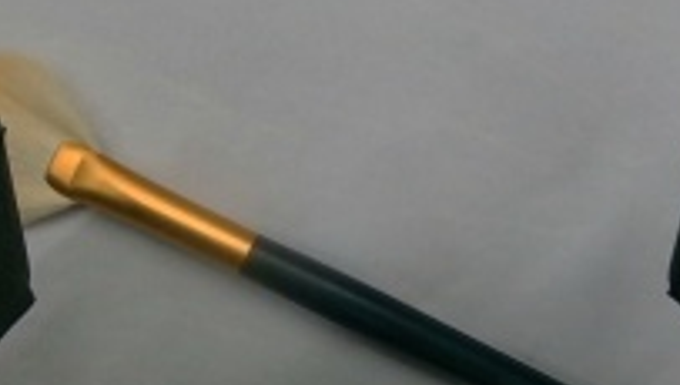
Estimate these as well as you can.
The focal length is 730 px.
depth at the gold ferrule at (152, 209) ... 4.7 inches
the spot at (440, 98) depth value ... 5.2 inches
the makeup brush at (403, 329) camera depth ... 4.8 inches
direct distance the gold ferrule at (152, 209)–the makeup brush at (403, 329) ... 1.8 inches
